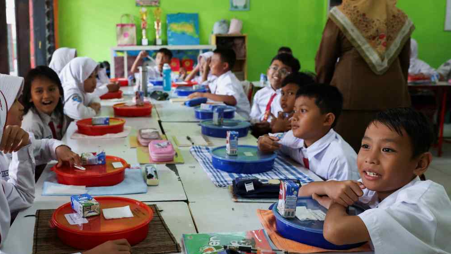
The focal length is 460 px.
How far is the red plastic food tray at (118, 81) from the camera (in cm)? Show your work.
Endpoints: (110, 81), (128, 80)
Physical size ≈ 23.3 cm
Apparent size = √((128 - 110)² + (81 - 80)²) = 18 px
Depth = focal length · physical size / apparent size = 460 · 23.3 / 18 = 595.4 cm
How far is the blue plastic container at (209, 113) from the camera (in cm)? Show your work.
Endpoints: (194, 113), (235, 111)
Physical size ≈ 29.7 cm
Apparent size = √((235 - 194)² + (113 - 111)²) = 41 px
Depth = focal length · physical size / apparent size = 460 · 29.7 / 41 = 333.2 cm
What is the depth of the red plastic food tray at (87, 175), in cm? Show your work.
Endpoints: (55, 178), (130, 166)
Physical size ≈ 29.9 cm
Apparent size = √((130 - 55)² + (178 - 166)²) = 76 px
Depth = focal length · physical size / apparent size = 460 · 29.9 / 76 = 181.0 cm
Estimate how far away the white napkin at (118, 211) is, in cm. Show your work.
Endpoints: (102, 215), (131, 211)
Physical size ≈ 9.0 cm
Apparent size = √((131 - 102)² + (215 - 211)²) = 29 px
Depth = focal length · physical size / apparent size = 460 · 9.0 / 29 = 142.8 cm
